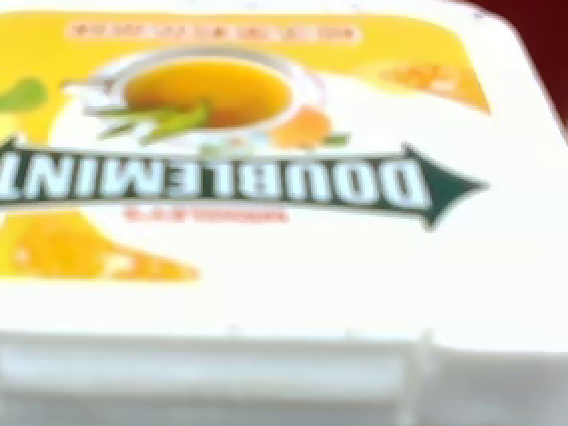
Seen from the camera, point [55, 286] lies at a depth of 6.3 centimeters.
The scene depth at point [490, 314] is 6.4 centimeters.
Point [390, 420] has a depth from the camera of 6.4 centimeters.
From the viewpoint of this photo, point [298, 183] is 7.4 centimeters away.
The distance from the camera to point [159, 127] is 7.9 centimeters.
